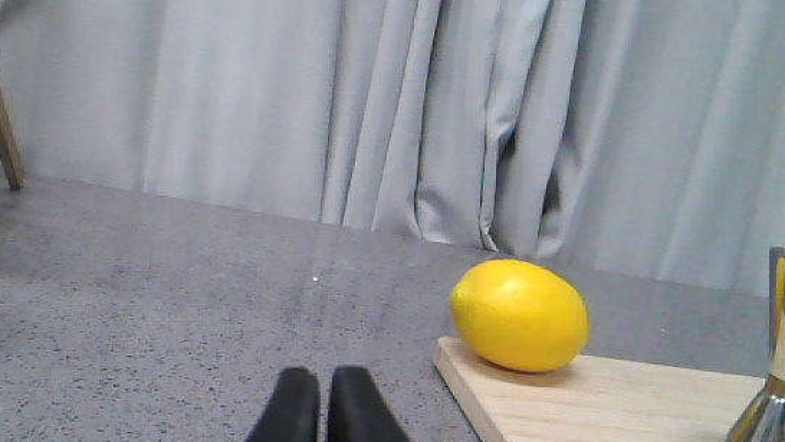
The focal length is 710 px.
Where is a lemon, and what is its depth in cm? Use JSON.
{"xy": [518, 313], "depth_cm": 39.8}
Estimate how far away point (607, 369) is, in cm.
46.8
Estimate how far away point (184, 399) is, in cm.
36.2
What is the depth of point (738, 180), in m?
0.825
